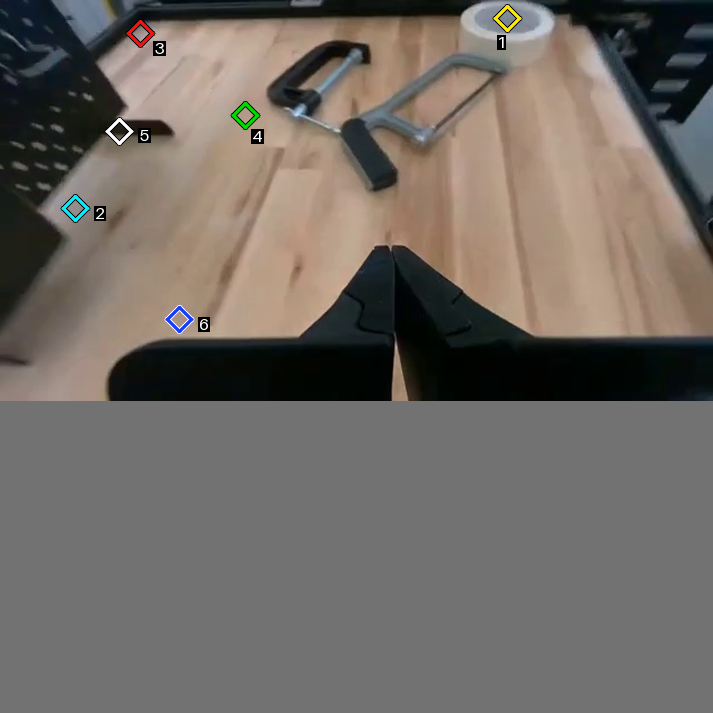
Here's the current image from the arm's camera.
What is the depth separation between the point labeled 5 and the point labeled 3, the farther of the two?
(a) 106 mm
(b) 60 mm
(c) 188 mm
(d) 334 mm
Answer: c
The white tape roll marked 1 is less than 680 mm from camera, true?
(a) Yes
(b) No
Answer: a
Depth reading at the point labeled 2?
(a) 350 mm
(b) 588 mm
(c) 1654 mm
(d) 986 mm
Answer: a
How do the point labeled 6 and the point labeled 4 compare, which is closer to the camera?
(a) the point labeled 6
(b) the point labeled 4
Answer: a
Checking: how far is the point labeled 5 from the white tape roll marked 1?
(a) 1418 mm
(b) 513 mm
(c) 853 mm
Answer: b
